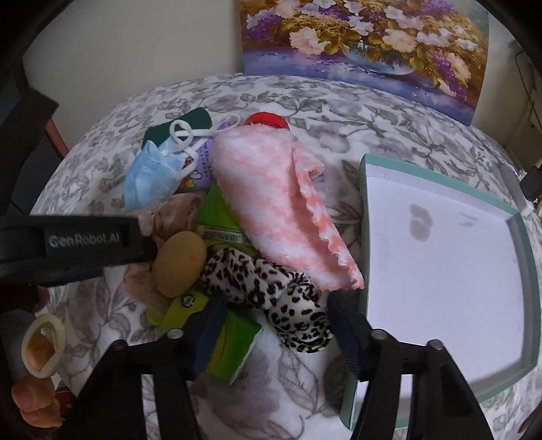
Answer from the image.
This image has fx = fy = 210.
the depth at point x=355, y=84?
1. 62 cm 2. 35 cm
2
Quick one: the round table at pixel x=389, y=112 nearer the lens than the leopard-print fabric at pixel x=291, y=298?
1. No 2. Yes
1
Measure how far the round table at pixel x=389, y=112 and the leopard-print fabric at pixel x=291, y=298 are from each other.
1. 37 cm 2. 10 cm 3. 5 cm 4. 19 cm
1
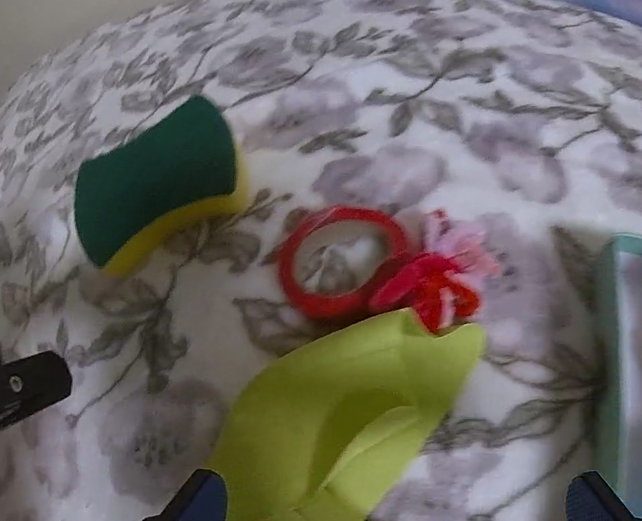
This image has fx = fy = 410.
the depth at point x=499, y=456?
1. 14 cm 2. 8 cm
1
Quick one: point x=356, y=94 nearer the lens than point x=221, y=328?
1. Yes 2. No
2
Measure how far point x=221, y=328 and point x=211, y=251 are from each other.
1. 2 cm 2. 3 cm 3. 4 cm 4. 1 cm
3
